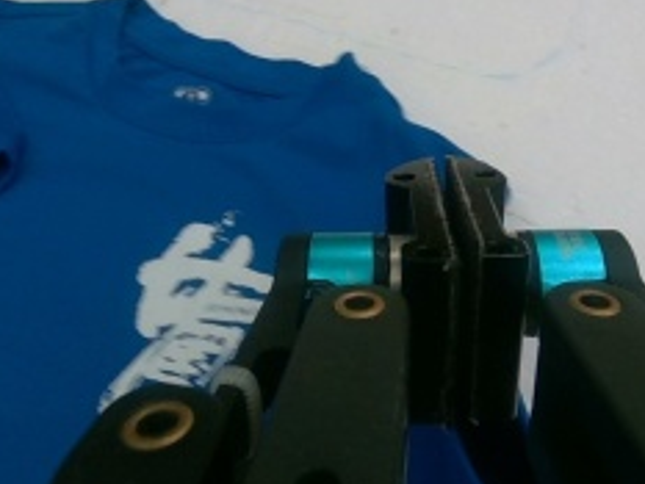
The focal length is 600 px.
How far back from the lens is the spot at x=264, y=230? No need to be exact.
9 in.
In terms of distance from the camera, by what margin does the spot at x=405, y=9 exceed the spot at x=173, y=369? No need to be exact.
3 in.
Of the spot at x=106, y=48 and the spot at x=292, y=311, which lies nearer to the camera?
The spot at x=292, y=311.
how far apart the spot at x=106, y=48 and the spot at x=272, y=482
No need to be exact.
11 in.
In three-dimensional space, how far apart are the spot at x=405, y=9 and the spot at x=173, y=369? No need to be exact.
8 in.
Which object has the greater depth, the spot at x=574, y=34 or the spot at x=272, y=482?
The spot at x=574, y=34.
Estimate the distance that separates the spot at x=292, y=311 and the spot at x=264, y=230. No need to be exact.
6 in.
